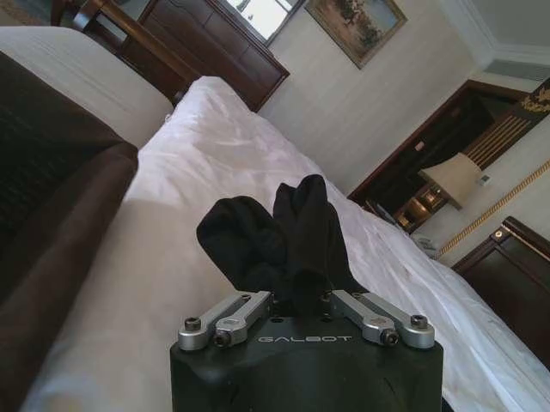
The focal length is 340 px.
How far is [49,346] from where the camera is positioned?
18.4 centimetres

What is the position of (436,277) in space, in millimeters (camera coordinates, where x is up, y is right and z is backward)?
(-272, 644, -1363)

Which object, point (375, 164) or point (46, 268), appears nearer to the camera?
point (46, 268)

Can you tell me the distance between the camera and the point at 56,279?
19.8 cm

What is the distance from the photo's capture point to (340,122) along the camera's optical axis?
359.5 centimetres

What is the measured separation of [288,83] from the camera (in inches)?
132.03

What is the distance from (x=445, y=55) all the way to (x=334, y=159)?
150.2cm

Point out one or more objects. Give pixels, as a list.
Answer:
- black fabric (289, 227)

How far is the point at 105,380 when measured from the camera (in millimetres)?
188

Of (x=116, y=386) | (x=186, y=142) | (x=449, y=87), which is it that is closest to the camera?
(x=116, y=386)

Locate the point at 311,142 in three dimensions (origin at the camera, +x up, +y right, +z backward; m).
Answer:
(0.735, 0.378, -3.659)

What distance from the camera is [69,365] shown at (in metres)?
0.19

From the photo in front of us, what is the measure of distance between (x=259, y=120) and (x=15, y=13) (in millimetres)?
1800

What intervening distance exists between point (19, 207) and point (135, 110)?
0.74 metres

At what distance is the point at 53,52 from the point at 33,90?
77.8cm

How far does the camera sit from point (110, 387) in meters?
0.19

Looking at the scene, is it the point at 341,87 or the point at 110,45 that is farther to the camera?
the point at 341,87

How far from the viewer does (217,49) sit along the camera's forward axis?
8.824 ft
